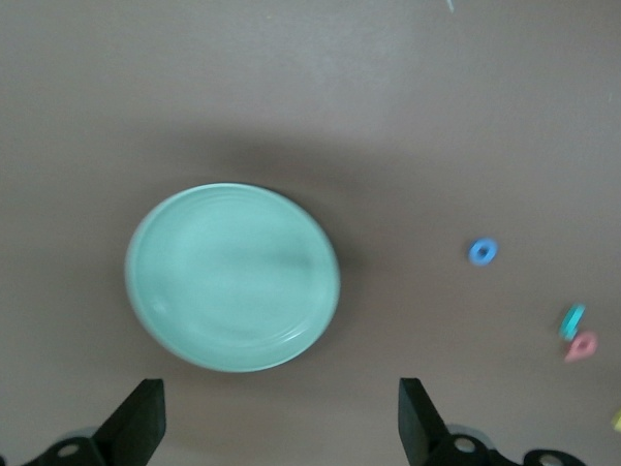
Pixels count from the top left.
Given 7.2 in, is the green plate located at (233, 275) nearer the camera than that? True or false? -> False.
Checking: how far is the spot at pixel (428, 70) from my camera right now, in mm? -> 342 mm.
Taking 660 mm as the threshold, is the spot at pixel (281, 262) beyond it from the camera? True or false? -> False.
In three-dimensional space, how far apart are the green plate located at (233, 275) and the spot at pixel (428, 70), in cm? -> Just about 26.0 cm.
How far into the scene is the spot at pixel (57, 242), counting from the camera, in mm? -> Close to 391 mm.
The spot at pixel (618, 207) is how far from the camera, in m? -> I'd estimate 0.383 m.
